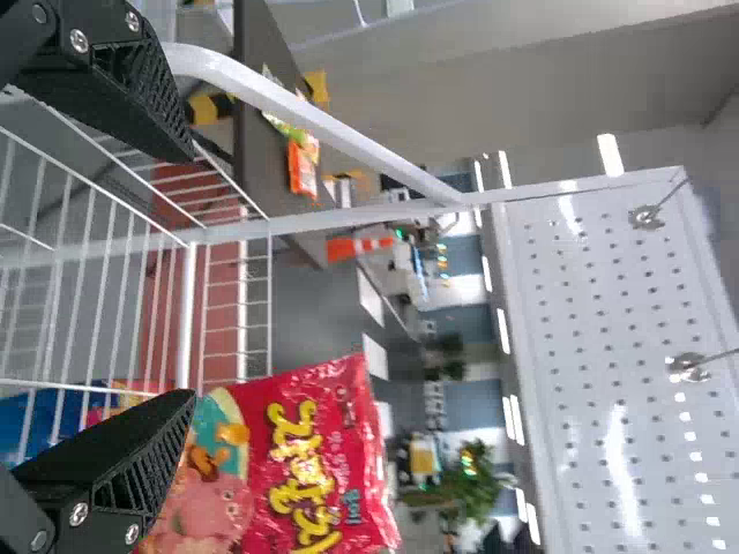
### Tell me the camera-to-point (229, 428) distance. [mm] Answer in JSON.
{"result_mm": 376}

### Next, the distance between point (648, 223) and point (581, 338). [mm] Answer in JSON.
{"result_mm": 132}

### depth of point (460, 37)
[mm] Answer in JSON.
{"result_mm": 1865}

